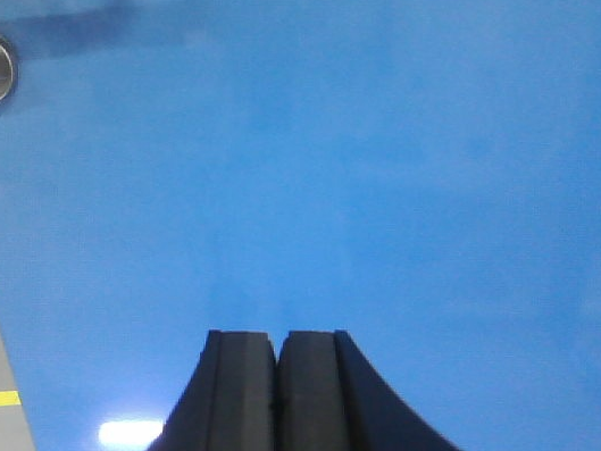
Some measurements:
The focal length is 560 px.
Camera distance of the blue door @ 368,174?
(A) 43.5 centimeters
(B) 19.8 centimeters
(A) 43.5 centimeters
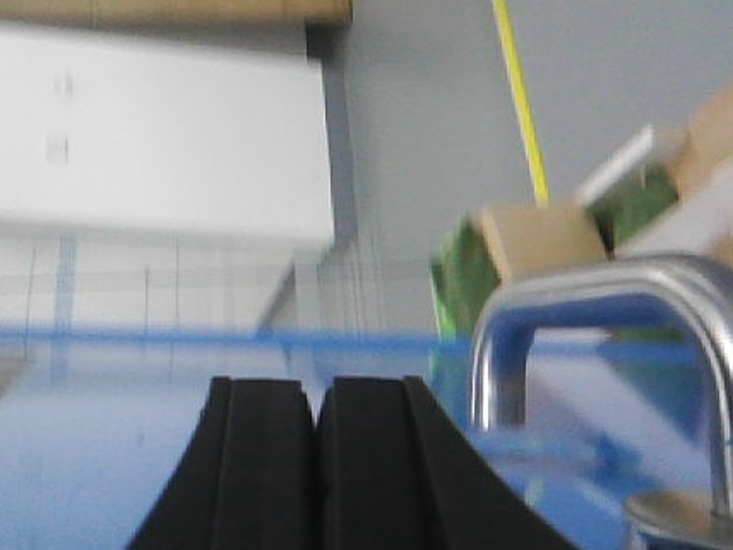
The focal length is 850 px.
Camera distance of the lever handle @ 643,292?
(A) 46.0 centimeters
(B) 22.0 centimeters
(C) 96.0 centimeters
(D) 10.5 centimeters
(B) 22.0 centimeters
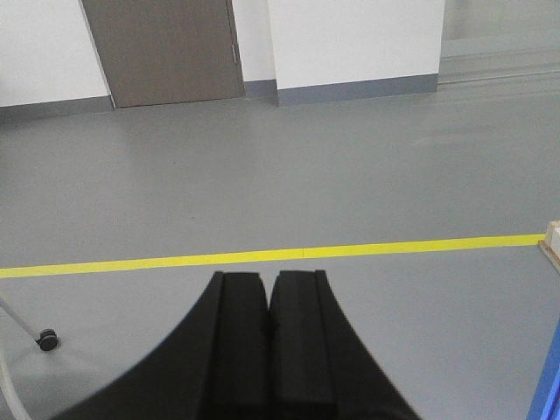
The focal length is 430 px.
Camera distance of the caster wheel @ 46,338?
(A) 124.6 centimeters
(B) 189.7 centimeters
(A) 124.6 centimeters
